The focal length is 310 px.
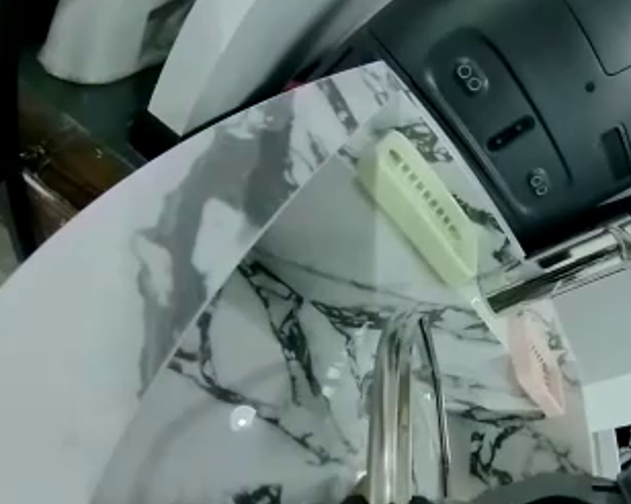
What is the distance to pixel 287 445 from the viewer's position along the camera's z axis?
20.9 cm

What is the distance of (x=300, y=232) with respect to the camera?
261 mm

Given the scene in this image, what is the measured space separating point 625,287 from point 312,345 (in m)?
0.605

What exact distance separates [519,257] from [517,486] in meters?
0.241

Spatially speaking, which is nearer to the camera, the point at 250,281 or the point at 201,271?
the point at 201,271

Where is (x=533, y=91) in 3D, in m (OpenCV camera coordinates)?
(0.327, -0.285, 0.426)

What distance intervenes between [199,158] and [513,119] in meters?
0.560

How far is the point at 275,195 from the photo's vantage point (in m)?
0.089

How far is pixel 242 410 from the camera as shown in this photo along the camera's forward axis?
0.208 meters

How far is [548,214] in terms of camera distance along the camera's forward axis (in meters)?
0.539

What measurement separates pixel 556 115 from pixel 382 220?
45.4 centimetres

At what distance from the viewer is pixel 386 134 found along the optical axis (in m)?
0.245

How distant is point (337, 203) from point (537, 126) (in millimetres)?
455

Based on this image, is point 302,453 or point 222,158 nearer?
point 222,158

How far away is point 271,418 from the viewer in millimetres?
217

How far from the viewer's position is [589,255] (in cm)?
20.2

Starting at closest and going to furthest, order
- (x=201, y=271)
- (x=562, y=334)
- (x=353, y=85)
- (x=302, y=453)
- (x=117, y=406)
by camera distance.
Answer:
(x=117, y=406) < (x=201, y=271) < (x=353, y=85) < (x=302, y=453) < (x=562, y=334)

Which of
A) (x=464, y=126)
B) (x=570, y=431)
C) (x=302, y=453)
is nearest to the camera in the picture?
(x=302, y=453)

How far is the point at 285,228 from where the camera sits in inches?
10.42

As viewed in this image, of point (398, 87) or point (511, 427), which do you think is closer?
point (398, 87)

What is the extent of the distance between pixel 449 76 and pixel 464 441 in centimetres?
56.6

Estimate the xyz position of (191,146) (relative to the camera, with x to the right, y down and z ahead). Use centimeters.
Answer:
(-3.1, -2.7, 8.0)

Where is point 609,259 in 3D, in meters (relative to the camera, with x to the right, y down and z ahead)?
(0.233, -0.012, 0.188)
